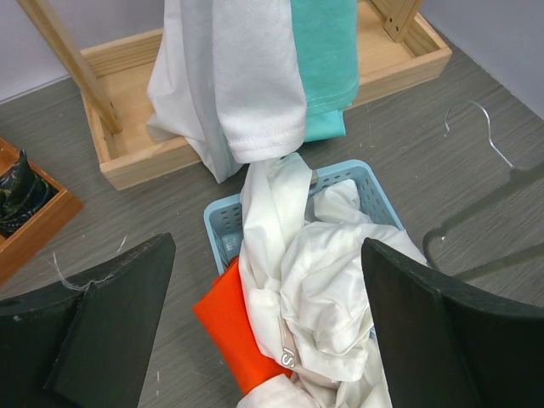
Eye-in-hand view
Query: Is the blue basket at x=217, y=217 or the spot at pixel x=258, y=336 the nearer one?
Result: The spot at pixel x=258, y=336, by the look of it.
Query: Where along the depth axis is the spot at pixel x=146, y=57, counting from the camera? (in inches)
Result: I'd say 22.0 inches.
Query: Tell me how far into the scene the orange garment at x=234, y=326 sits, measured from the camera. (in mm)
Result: The depth is 307 millimetres.
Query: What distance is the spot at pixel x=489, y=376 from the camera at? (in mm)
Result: It's roughly 65 millimetres from the lens.
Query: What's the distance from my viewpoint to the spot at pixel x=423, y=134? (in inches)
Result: I'd estimate 21.0 inches.
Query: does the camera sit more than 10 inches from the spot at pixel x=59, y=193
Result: yes
